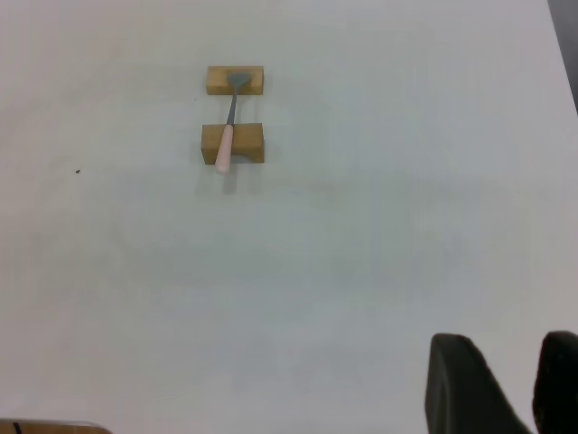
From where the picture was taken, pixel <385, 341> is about 47.0 centimetres away.
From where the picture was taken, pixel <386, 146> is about 56.6 centimetres away.
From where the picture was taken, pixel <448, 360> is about 10.8 centimetres away.
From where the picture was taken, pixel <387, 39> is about 63.8 centimetres away.
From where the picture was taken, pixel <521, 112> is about 58.8 centimetres away.
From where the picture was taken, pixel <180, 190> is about 54.1 centimetres away.
